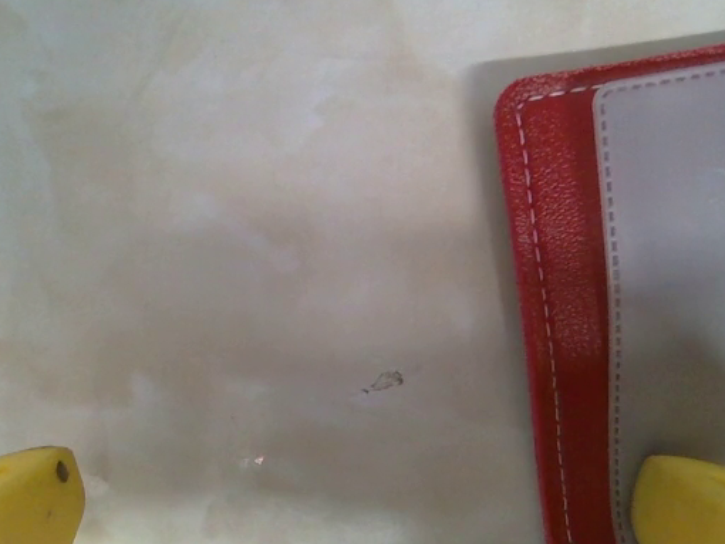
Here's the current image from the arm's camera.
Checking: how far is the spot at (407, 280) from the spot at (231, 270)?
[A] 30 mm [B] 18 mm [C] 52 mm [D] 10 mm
[A] 30 mm
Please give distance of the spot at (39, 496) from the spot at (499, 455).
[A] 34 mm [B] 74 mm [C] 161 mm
[B] 74 mm
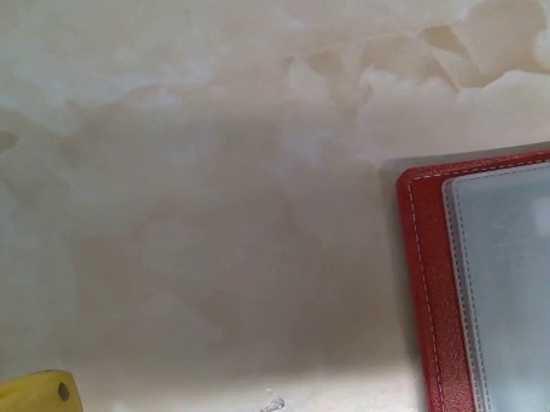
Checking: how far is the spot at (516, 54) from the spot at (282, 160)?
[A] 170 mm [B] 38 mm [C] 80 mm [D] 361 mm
[C] 80 mm
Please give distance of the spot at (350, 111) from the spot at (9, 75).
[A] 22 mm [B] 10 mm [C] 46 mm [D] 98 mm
[D] 98 mm
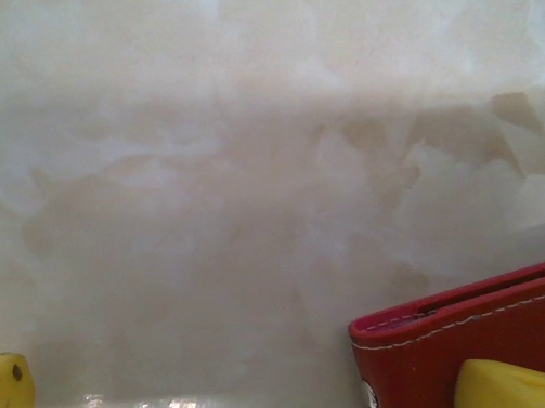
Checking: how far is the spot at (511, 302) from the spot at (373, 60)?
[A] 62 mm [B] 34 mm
[A] 62 mm
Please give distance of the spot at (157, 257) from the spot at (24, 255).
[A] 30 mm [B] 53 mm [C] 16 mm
[A] 30 mm
